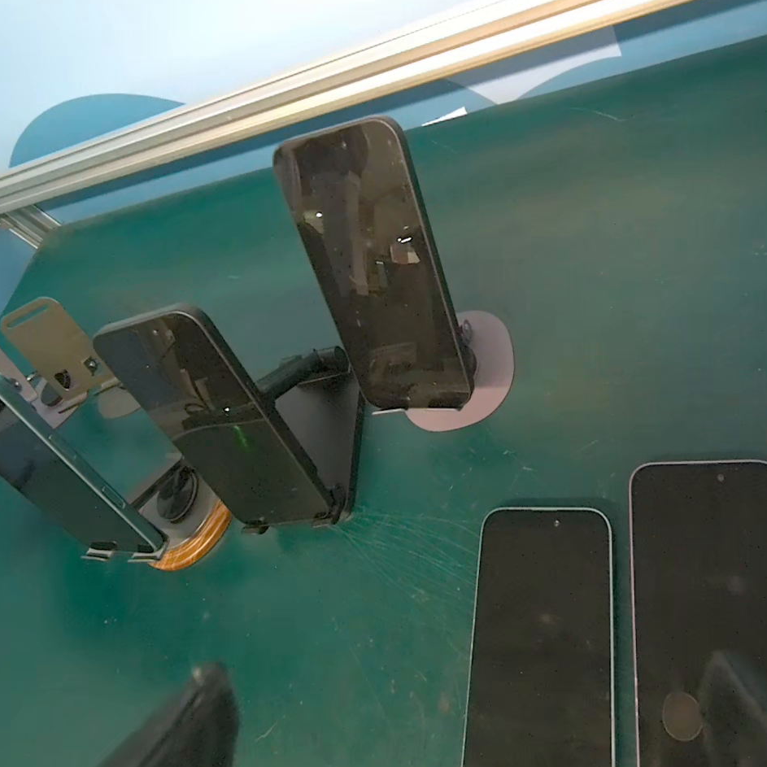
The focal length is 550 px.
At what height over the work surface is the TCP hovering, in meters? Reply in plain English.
The tips are 0.196 metres up.
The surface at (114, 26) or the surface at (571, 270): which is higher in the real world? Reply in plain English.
It's the surface at (114, 26).
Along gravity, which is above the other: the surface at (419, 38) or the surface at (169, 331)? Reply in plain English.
It's the surface at (169, 331).
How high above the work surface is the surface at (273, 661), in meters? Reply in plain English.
Its height is 0.000 metres.
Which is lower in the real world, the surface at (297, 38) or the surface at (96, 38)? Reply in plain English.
The surface at (297, 38) is lower.
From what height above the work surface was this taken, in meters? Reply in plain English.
It's 0.294 metres up.
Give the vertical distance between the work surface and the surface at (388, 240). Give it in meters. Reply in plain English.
It's 0.124 metres up.
